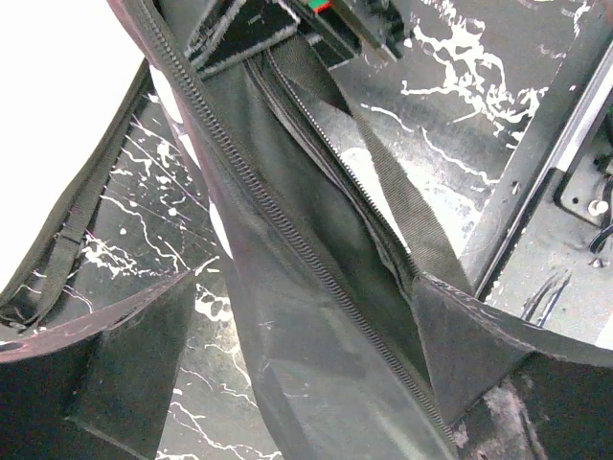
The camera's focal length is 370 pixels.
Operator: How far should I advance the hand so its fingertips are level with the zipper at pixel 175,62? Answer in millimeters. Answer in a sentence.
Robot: The along-axis distance from the fingertips to the zipper at pixel 175,62 works out to 41 millimeters.
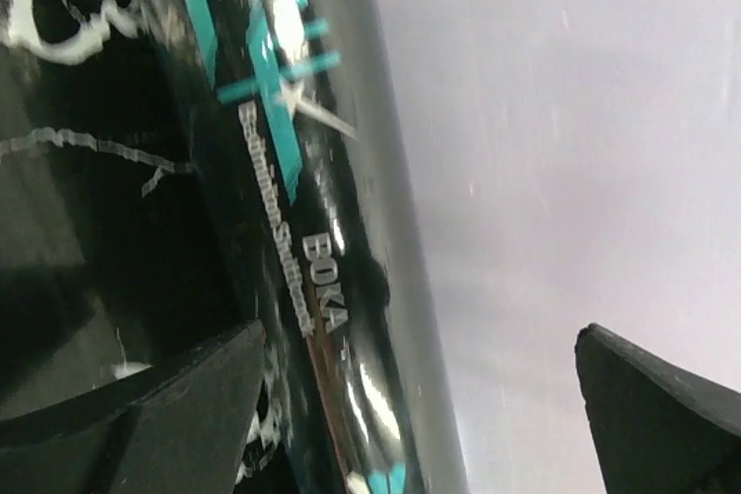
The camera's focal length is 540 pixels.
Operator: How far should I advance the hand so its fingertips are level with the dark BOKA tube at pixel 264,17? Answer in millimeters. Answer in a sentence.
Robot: The along-axis distance from the fingertips to the dark BOKA tube at pixel 264,17 works out to 42 millimeters.
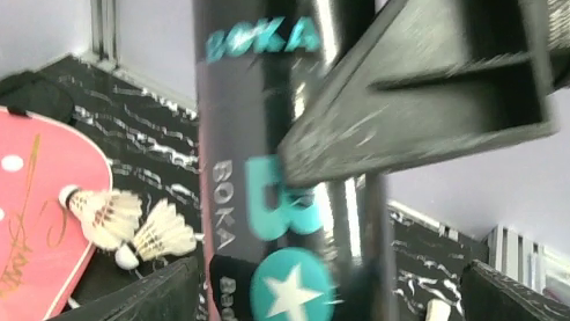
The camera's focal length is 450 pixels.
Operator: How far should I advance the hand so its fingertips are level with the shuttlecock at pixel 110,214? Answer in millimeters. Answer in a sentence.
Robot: The along-axis distance from the fingertips to the shuttlecock at pixel 110,214 works out to 228 millimeters.
